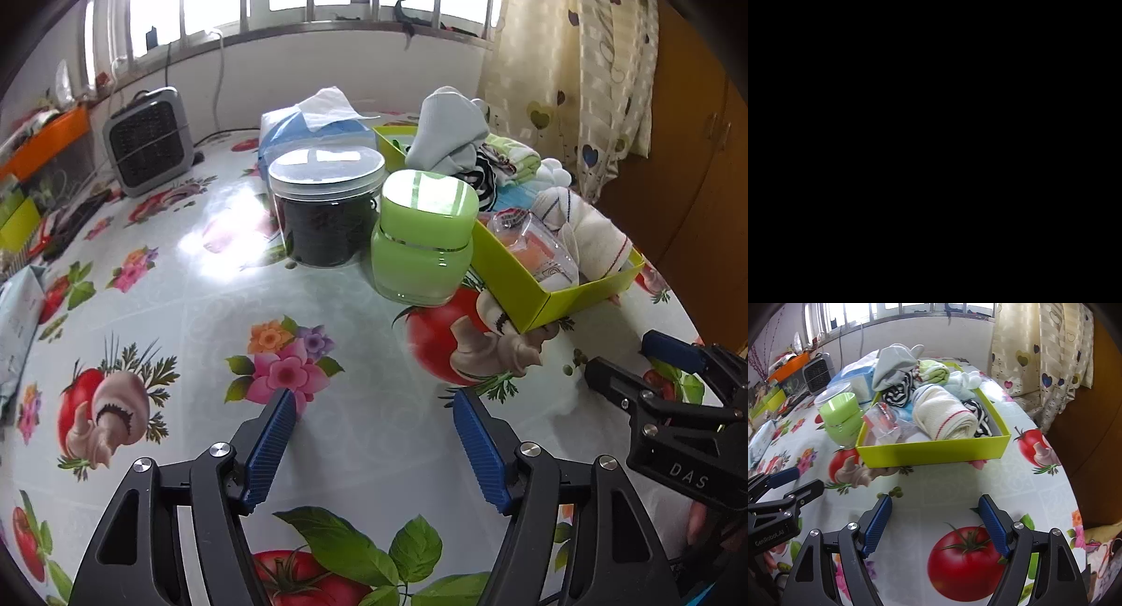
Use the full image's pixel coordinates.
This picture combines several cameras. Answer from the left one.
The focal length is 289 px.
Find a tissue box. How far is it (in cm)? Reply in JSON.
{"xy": [308, 122], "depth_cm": 17.4}
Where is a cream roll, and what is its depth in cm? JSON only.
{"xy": [584, 229], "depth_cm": 14.3}
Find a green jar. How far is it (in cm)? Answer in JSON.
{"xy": [425, 232], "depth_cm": 12.1}
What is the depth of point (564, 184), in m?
0.214
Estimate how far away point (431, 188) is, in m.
0.127
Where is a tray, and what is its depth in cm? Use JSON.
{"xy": [514, 279], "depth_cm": 14.0}
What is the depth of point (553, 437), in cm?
11.3
